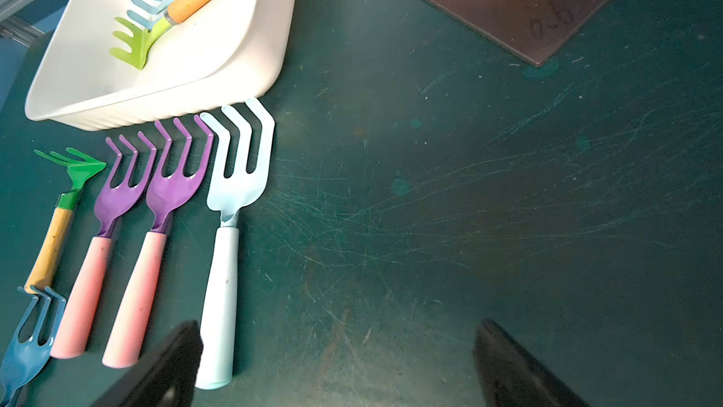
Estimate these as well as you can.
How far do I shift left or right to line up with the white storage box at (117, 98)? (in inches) left 8.1 in
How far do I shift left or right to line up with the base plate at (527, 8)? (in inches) right 5.6 in
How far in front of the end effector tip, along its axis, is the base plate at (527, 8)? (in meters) ~0.187 m
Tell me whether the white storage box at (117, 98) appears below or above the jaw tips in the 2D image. above
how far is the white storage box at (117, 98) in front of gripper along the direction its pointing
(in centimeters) ~23.1 cm
